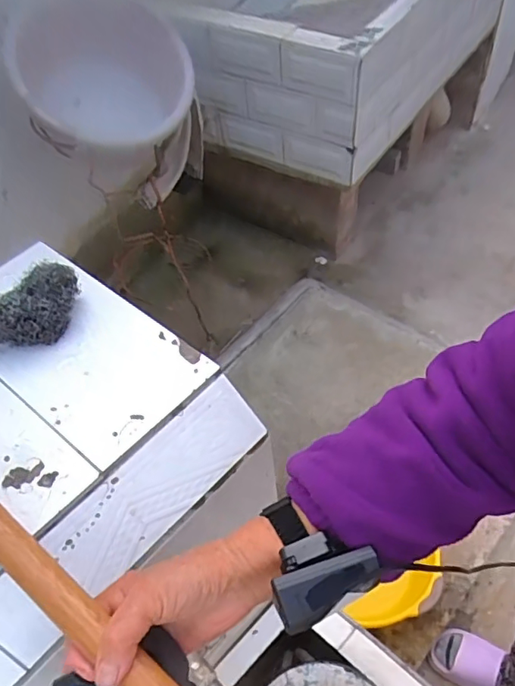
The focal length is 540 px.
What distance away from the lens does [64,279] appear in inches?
20.05

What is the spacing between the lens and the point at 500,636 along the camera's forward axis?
1082 millimetres

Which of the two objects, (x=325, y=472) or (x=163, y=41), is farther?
(x=163, y=41)

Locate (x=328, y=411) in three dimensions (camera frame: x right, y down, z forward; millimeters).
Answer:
(189, 190, 1410)

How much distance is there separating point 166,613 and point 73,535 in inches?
4.96

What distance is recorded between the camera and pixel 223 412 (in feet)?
1.573

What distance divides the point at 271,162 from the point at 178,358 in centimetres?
120.1

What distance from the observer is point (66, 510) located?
1.340 feet

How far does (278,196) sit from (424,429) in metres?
1.538

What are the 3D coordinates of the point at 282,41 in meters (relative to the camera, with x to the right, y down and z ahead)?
(0.059, -0.656, 1.362)

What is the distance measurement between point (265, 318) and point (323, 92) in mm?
601

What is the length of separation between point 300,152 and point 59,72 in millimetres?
581

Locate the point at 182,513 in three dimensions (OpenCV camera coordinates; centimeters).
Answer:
(-6.4, 15.0, 44.9)

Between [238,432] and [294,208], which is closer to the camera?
[238,432]

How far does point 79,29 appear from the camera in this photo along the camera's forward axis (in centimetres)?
125.3

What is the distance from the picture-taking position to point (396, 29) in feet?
4.622

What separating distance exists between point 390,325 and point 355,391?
0.964 ft

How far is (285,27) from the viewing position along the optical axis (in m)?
1.372

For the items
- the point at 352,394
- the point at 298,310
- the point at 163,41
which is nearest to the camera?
the point at 163,41

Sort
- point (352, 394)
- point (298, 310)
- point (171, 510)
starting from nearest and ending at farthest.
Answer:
point (171, 510), point (352, 394), point (298, 310)

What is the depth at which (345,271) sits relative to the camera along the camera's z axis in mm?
1836

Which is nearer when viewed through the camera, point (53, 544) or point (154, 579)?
point (154, 579)

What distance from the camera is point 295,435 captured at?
1358 mm
